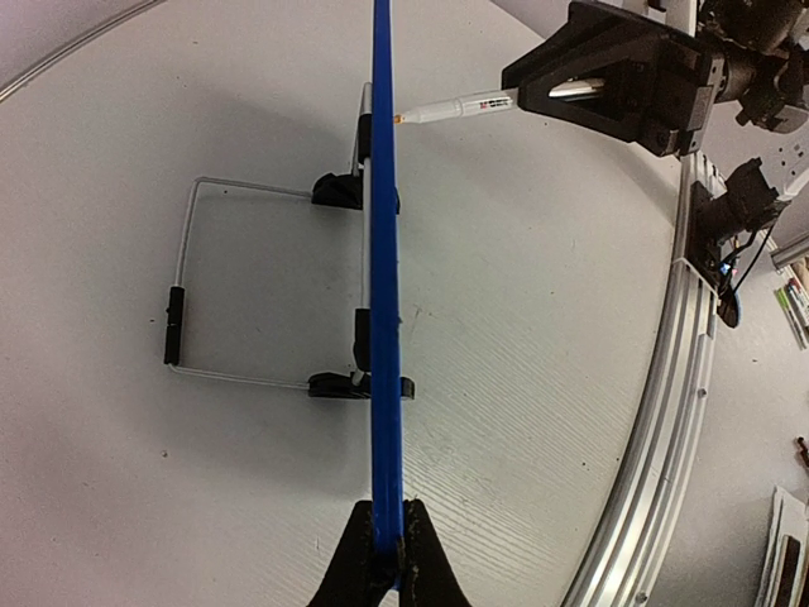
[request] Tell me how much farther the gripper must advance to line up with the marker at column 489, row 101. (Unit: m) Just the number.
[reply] 0.142
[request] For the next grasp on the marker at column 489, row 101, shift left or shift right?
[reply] right
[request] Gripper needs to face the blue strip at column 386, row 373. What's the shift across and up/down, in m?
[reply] left 0.002, then up 0.036
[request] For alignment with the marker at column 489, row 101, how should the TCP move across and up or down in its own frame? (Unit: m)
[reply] right 0.044, then up 0.090
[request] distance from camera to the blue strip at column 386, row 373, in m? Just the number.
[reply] 0.085
